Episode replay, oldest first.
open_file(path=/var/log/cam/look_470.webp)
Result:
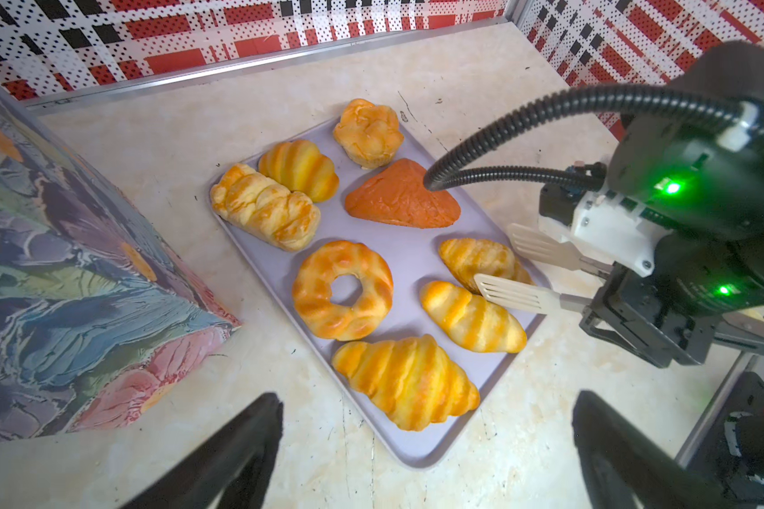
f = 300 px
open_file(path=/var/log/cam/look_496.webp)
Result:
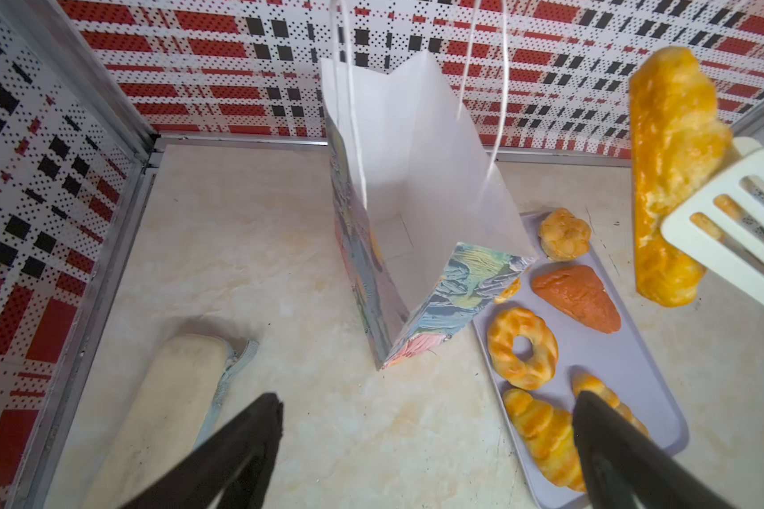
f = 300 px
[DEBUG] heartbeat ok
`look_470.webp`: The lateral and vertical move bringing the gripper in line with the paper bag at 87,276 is 15.8 centimetres left and 1.0 centimetres up.
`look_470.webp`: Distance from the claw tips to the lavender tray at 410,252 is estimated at 28.8 centimetres.
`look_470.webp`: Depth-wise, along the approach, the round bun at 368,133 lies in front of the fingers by 33.6 centimetres.
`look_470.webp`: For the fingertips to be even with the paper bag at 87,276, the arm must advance 5.8 centimetres.
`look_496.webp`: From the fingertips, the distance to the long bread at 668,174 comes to 15.4 centimetres.
